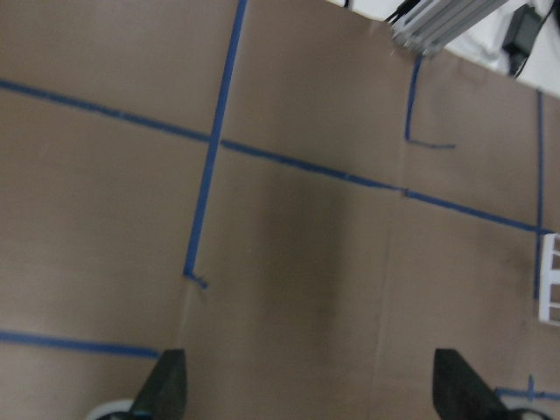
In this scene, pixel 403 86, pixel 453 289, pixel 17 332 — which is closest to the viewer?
pixel 17 332

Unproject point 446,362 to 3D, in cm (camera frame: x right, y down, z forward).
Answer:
(5.5, 5.0, 13.6)

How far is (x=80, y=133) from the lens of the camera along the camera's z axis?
410mm

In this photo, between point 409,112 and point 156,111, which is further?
point 409,112

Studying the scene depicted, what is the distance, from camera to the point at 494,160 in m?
0.499

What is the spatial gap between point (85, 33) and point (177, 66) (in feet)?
0.306

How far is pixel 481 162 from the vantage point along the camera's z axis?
1.624 ft

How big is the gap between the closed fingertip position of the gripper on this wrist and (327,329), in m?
0.328

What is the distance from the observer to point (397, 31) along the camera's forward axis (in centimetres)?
46.4

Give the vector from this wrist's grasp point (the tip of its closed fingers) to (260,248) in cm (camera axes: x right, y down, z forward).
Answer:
(-3.7, -1.7, 29.3)

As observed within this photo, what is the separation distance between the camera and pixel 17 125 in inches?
15.73

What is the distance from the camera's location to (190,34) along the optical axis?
42.2cm

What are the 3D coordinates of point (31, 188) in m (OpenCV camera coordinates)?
(-0.251, -0.023, 0.407)

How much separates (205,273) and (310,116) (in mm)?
208

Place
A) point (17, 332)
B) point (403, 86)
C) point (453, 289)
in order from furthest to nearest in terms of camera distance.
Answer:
point (453, 289) > point (403, 86) > point (17, 332)

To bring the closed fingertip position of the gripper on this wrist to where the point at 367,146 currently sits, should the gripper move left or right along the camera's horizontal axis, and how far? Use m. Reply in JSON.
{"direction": "right", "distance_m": 0.086}

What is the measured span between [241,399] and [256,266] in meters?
0.155

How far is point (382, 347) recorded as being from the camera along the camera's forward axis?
490 millimetres

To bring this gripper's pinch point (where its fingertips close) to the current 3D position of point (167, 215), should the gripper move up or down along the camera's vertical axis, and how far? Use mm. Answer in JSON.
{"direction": "up", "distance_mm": 53}

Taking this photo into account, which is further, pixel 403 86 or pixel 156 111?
pixel 403 86

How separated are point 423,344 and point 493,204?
7.64 inches

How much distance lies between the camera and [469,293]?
0.505m

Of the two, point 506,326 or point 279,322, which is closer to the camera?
point 279,322

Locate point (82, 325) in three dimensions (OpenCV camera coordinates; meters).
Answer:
(-0.209, 0.119, 0.425)

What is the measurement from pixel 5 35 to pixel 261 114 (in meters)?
0.259

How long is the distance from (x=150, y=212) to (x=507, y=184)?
0.428 m

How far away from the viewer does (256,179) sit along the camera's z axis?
0.446 meters
